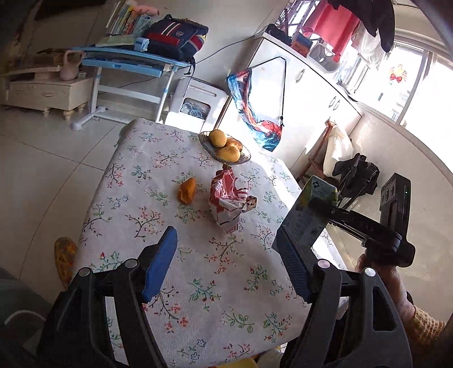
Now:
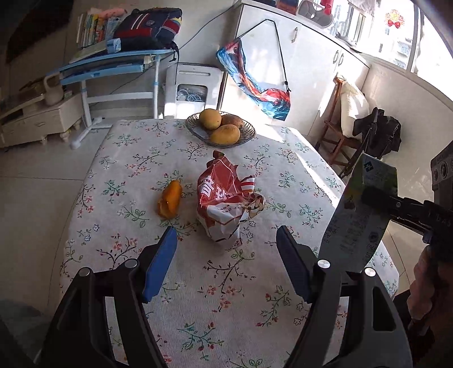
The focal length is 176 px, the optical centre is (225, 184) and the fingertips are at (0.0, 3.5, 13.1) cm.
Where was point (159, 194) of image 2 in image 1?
[178, 185]
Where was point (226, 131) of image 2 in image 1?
[230, 151]
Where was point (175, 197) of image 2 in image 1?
[193, 189]
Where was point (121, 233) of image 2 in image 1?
[147, 207]
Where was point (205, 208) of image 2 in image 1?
[218, 199]
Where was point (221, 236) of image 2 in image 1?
[226, 219]
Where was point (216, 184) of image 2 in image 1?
[223, 186]
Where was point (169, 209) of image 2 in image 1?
[188, 196]
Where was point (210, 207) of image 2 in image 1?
[221, 199]
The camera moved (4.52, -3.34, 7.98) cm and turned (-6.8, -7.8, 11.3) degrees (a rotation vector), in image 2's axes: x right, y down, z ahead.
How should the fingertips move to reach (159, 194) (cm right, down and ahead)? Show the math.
Same point in image 1: (178, 185)
Lens distortion: small
With the camera's turn undone = (178, 185) rotated by (6.8, 7.8, -11.3) degrees = (202, 171)
Shift in x = 202 - 159 = 43 px
Pixels from centre = 202 - 225 = -23 px
Depth = (focal length · move right - pixels from centre · move ahead) / shift = (176 · 4.52 - (-23) · 7.98) / 43 = (795.52 - (-183.54)) / 43 = 979.06 / 43 = 22.8 cm
Right of the camera ≈ -9.0 cm
Down from the camera ≈ 1.4 cm
Offset = (right, down, depth) - fingertips = (-9.0, 1.4, 22.8) - (0.0, 3.5, 13.1) = (-9.0, -2.1, 9.7) cm
Would closing now pinch that exact spot? no
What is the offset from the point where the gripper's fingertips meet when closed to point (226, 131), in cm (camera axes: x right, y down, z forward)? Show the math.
Same point in image 1: (230, 151)
Lens distortion: small
With the camera's turn undone = (230, 151) rotated by (6.8, 7.8, -11.3) degrees = (246, 126)
Shift in x = 246 - 226 = 20 px
Pixels from centre = 246 - 225 = 21 px
Depth = (focal length · move right - pixels from centre · move ahead) / shift = (176 · 4.52 - 21 · 7.98) / 20 = (795.52 - 167.58) / 20 = 627.94 / 20 = 31.4 cm
Right of the camera ≈ 0.2 cm
Down from the camera ≈ -9.7 cm
Offset = (right, down, depth) - fingertips = (0.2, -9.7, 31.4) - (0.0, 3.5, 13.1) = (0.2, -13.2, 18.3) cm
Would closing now pinch that exact spot? no
